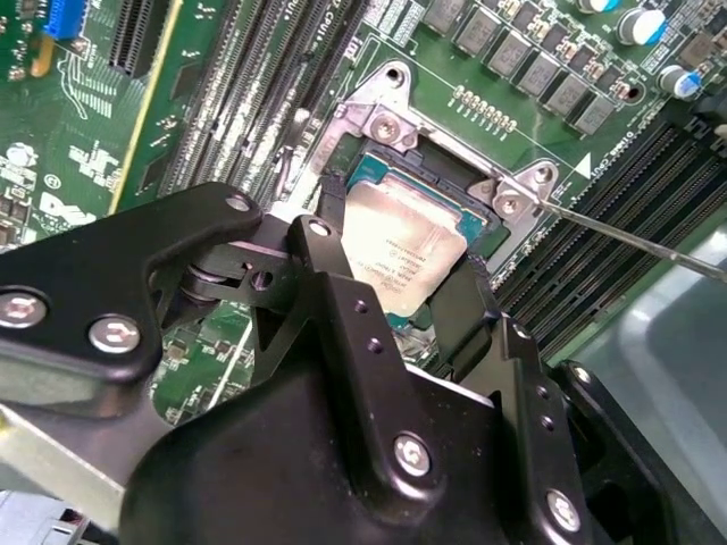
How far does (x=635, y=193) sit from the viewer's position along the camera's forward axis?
142mm

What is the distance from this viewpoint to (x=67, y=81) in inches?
5.30

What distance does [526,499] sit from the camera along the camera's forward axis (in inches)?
2.61

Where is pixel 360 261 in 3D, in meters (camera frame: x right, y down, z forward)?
(0.000, -0.003, 0.149)

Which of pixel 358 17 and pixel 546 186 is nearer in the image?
pixel 358 17

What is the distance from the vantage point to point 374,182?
0.453 ft

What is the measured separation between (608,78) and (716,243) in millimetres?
73

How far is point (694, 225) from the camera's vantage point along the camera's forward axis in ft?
0.487

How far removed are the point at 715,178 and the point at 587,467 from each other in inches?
4.01

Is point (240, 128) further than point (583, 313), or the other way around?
point (583, 313)

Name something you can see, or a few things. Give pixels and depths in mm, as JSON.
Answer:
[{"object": "open socket", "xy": [448, 167], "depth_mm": 144}, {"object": "cpu", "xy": [410, 245], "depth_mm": 146}]

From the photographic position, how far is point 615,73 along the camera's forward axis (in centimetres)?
12.6

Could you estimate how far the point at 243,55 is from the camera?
0.127 metres

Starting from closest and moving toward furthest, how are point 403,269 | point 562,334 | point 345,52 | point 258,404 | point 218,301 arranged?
1. point 258,404
2. point 218,301
3. point 345,52
4. point 403,269
5. point 562,334

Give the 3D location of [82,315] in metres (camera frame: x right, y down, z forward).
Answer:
(-0.038, 0.006, 0.061)

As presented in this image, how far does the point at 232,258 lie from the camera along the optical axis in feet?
0.327

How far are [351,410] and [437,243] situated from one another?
0.289 ft
